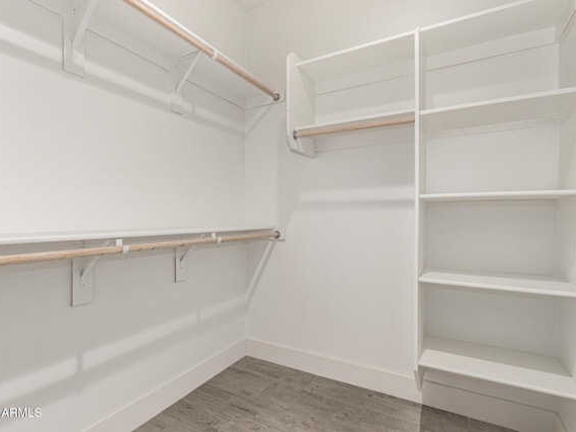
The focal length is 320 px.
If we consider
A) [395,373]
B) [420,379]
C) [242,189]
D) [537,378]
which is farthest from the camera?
[242,189]

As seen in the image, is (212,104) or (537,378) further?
(212,104)

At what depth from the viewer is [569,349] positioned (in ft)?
4.48

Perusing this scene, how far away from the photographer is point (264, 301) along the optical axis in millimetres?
2371

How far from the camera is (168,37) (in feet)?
5.24

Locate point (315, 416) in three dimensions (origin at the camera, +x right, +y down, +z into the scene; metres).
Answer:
(0.15, 1.08, 1.71)

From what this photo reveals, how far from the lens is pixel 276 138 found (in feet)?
7.61

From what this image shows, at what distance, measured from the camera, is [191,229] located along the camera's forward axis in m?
1.51

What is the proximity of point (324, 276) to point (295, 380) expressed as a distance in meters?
0.70

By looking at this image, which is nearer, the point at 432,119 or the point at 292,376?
the point at 432,119

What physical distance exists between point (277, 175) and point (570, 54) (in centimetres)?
167

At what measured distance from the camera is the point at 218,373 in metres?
2.14

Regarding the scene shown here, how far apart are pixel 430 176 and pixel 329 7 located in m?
1.30

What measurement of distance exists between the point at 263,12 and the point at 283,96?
0.68 m

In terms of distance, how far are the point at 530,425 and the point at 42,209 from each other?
2.45m

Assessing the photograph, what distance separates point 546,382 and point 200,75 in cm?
235

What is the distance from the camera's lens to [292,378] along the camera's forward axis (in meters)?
2.09

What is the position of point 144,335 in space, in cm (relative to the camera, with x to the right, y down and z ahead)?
(-76, 63, 169)

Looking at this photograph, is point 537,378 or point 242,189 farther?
point 242,189

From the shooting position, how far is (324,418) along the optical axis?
169 cm

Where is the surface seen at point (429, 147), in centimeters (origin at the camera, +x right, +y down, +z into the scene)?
(81, -39, 179)

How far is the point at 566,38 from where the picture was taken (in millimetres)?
1421

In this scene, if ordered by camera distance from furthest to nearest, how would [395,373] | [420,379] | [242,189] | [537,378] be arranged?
[242,189], [395,373], [420,379], [537,378]
